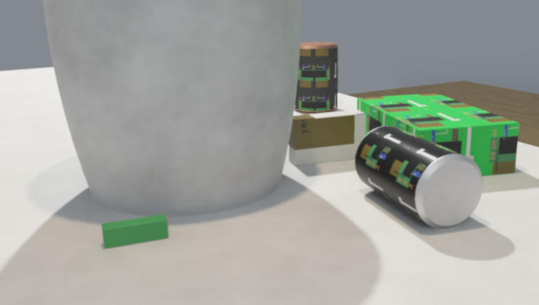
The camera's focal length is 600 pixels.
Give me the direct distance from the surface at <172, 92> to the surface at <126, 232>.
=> 12.2 centimetres
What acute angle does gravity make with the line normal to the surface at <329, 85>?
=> 90 degrees
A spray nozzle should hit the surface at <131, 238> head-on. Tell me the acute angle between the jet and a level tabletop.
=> 0 degrees
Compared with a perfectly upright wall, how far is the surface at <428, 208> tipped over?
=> 0 degrees
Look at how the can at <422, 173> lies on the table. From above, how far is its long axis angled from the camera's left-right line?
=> 72 degrees
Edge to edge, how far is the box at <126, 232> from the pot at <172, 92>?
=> 3.2 centimetres
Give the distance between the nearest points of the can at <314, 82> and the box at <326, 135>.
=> 24.1 centimetres
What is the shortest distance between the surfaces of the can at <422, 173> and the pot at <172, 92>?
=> 7.0 centimetres
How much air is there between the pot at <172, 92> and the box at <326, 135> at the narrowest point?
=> 1.7 centimetres
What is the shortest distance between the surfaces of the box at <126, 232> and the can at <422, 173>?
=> 19.6 centimetres
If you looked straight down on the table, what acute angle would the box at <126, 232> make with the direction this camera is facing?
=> 69 degrees
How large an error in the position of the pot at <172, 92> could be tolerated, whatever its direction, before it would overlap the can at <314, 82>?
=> 25.3 centimetres
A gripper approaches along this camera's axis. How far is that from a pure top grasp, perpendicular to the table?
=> 74 degrees
